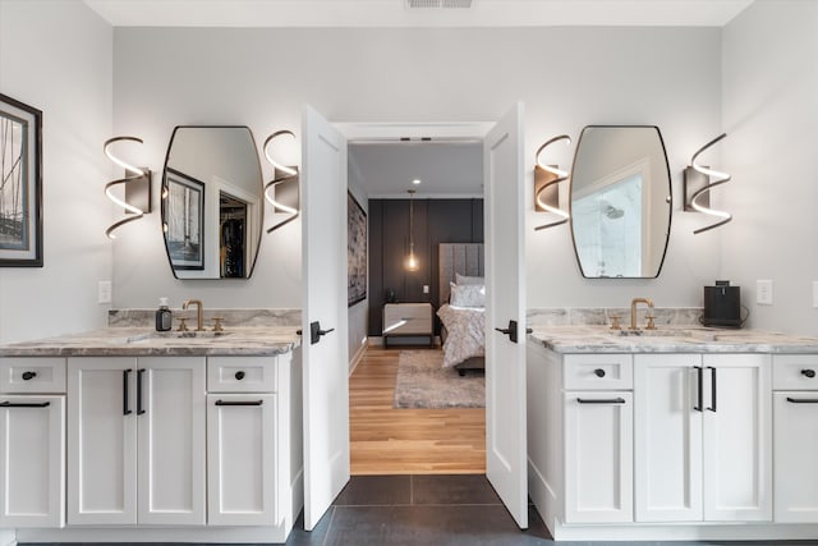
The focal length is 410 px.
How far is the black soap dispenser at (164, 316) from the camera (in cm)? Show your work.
Endpoints: (163, 297), (163, 331)
True span ≈ 20.2 cm
Span in pixels = 331 - 297 = 34 px
Distance from the camera = focal length × true span / span in pixels = 410 × 20.2 / 34 = 243.6 cm
